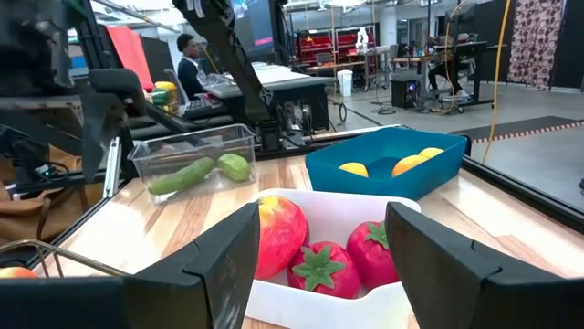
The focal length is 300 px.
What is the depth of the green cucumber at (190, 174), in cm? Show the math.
Actual size: about 13.1 cm
Edges: (152, 194), (214, 163)
Size in the image = sqrt((214 - 152)^2 + (194 - 163)^2) = 69 px
Distance = focal length * actual size / size in the image = 300 * 13.1 / 69 = 57.0 cm
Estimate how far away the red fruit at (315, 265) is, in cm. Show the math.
Actual size: about 6.5 cm
Edges: (292, 260), (358, 274)
Size in the image = sqrt((358 - 292)^2 + (274 - 260)^2) = 67 px
Distance = focal length * actual size / size in the image = 300 * 6.5 / 67 = 29.1 cm
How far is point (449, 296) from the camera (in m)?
0.069
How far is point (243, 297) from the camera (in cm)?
8.6
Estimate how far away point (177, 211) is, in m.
0.545
